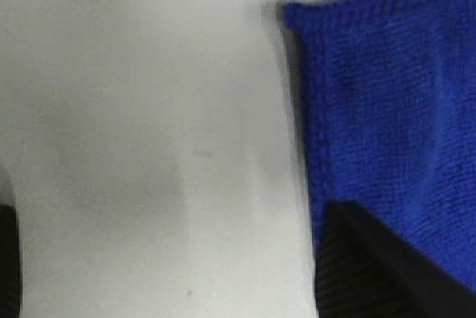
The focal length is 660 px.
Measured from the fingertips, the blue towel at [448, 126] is 3.1 in away.
